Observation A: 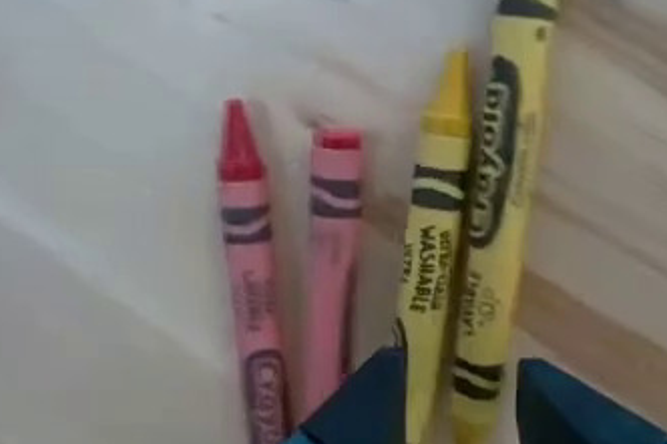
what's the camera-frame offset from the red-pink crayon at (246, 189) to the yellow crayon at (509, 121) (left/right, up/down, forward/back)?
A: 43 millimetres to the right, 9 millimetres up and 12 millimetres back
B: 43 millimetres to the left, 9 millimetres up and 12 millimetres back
A
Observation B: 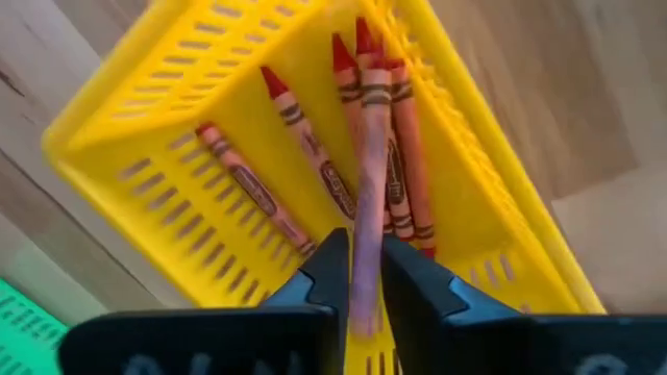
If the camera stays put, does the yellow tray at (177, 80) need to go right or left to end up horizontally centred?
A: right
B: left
A
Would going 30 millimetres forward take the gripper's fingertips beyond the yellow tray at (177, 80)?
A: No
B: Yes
B
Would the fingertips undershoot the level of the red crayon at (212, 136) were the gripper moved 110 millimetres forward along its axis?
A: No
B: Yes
A
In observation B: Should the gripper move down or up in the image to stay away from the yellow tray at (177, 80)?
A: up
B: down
B
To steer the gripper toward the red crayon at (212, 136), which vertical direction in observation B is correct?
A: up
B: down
A
